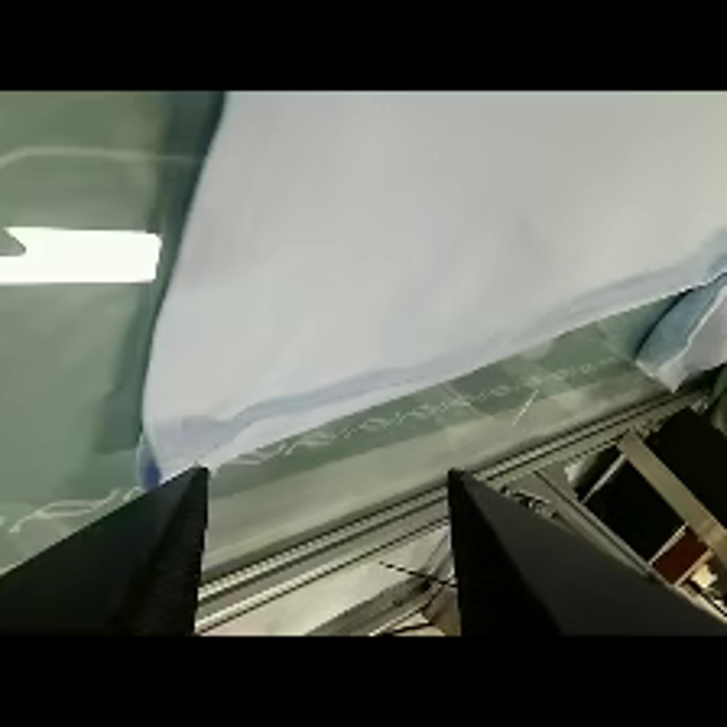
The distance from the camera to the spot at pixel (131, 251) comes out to 177 millimetres.
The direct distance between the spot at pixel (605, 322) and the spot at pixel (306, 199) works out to 291 millimetres.
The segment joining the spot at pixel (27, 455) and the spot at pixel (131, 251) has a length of 61 millimetres.
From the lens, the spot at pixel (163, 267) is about 187 millimetres away.
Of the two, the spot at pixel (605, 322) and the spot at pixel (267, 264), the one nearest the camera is the spot at pixel (267, 264).
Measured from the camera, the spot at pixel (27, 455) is 196 millimetres away.
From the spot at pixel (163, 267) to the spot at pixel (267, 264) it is 34 millimetres.
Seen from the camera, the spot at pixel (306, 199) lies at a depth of 205 millimetres.
